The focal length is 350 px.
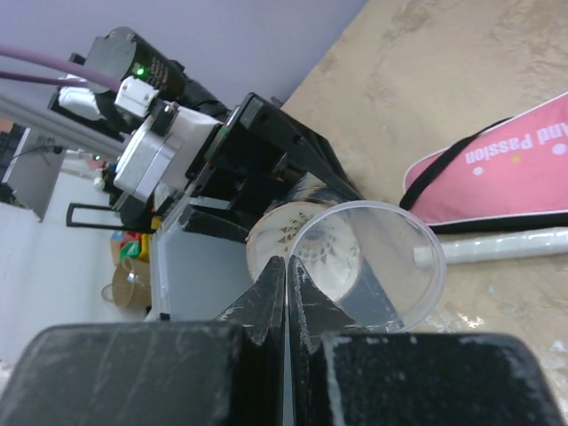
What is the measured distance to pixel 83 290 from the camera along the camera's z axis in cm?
238.5

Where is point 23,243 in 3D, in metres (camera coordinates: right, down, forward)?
(-1.795, 0.168, 2.312)

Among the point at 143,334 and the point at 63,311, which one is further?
the point at 63,311

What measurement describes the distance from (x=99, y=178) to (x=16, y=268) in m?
1.237

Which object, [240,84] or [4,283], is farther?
[4,283]

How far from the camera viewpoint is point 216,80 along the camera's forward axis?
0.765 m

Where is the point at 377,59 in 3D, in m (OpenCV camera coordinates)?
(0.156, -0.285, 0.624)

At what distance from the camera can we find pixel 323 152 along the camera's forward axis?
297 millimetres

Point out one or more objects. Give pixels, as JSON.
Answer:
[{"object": "white shuttlecock", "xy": [300, 245]}, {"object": "clear round lid", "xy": [377, 266]}]

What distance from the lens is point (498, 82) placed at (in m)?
0.447

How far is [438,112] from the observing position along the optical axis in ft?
1.630

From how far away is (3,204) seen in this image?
240.4 centimetres

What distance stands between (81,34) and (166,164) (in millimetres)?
598

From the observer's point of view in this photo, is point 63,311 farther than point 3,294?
Yes

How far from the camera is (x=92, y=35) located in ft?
2.087

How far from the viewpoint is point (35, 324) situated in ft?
6.714

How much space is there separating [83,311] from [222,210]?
97.47 inches

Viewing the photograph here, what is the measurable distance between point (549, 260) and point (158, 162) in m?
0.375
